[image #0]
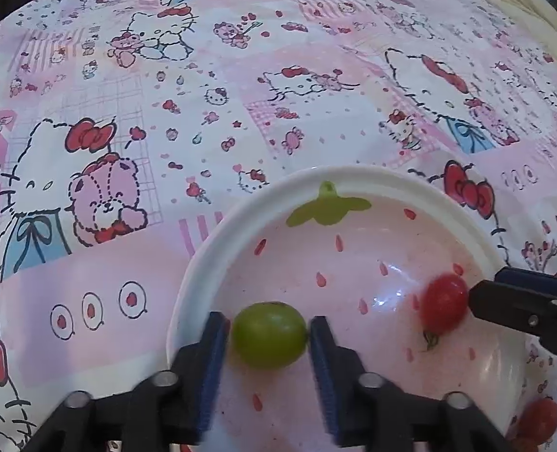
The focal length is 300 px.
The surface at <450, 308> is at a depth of 5.4 inches.
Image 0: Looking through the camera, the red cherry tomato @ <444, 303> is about 5.4 inches away.
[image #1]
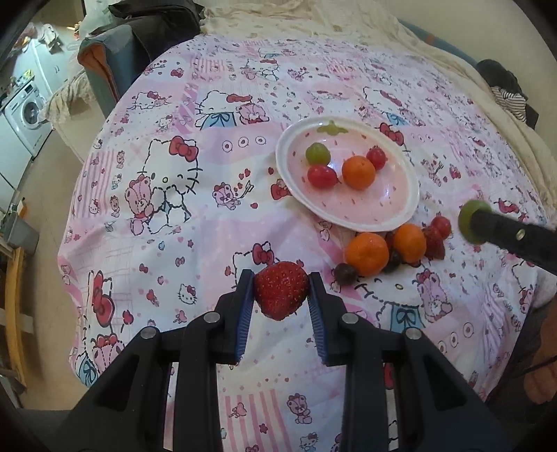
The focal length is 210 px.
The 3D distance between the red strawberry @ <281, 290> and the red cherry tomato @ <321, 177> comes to 6.9 inches.
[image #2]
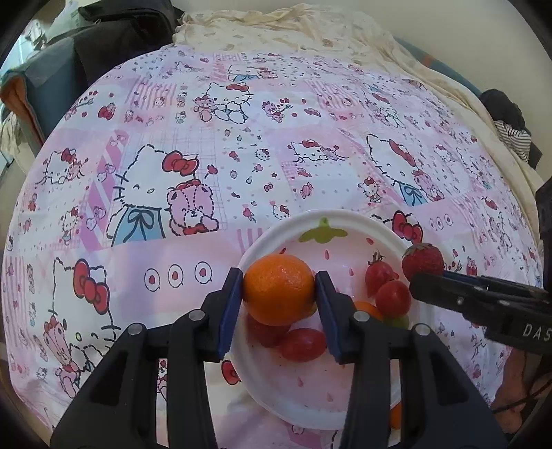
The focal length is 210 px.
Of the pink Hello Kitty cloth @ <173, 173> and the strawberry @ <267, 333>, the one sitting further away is the pink Hello Kitty cloth.
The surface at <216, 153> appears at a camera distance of 8.9 inches.
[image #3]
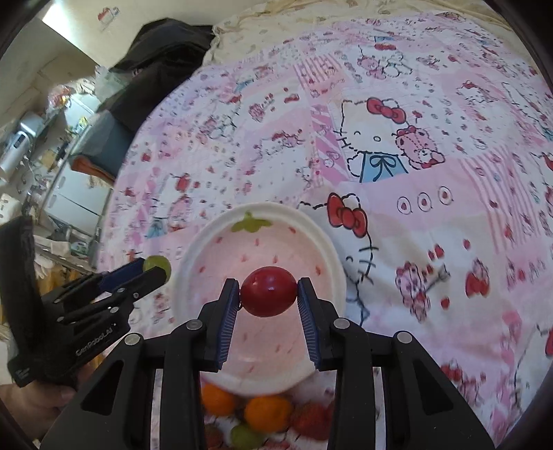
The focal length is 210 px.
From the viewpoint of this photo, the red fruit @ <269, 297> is 4.4 inches away.
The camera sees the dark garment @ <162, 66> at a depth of 25.0 inches.
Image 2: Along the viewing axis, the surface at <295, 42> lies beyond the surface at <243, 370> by 20.7 inches.
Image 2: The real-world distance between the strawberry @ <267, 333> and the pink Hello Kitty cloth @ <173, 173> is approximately 6.9 inches.
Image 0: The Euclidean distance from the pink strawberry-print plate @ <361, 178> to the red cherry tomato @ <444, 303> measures 3.3 inches.
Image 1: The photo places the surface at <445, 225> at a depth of 8.5 inches.
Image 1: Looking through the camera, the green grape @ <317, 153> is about 10.1 inches away.
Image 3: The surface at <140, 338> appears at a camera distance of 2.4 inches.
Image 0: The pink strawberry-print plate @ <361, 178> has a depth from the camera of 6.5 inches.
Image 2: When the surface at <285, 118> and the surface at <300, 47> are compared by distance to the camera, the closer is the surface at <285, 118>.
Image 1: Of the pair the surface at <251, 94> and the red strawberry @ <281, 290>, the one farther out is the surface at <251, 94>.
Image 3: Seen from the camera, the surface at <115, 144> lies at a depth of 16.7 inches.
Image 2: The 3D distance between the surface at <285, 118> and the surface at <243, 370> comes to 12.3 inches.
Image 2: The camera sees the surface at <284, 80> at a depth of 14.2 inches.
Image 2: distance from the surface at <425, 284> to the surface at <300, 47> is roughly 33.9 inches
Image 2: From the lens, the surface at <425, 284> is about 4.2 inches away.
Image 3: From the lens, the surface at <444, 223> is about 5.3 inches away.
